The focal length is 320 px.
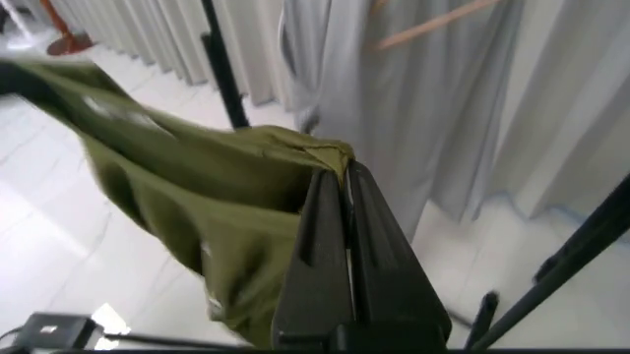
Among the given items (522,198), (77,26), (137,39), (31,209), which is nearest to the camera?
(522,198)

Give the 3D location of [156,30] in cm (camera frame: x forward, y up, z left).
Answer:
(185.5, 85.0, 91.1)

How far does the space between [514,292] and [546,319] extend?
0.097m

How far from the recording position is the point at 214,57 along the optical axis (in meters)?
0.678

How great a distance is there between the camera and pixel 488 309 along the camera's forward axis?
877mm

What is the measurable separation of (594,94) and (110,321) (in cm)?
152.0

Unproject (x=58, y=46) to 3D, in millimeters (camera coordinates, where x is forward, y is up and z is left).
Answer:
(2579, 1056, 2072)

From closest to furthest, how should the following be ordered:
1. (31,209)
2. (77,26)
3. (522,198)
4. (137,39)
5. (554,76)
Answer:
(554,76) → (522,198) → (31,209) → (137,39) → (77,26)

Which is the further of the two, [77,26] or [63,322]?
[77,26]

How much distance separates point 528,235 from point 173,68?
2.015m

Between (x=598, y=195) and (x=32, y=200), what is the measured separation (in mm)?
2186

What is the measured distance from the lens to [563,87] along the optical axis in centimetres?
82.8

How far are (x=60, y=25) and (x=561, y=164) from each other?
3484 mm

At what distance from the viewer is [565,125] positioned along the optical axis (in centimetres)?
86.1

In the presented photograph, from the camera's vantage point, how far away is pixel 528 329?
85.6 cm

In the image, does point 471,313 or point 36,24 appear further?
point 36,24

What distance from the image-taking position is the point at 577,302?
2.908 feet

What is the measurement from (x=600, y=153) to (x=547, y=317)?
48.4cm

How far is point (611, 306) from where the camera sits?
2.861 ft

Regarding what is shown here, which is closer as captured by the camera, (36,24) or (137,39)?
(137,39)

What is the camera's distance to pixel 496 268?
0.979 m

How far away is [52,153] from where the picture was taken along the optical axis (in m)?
1.641

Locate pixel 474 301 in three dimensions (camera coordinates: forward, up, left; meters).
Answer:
(0.920, -0.371, -0.482)
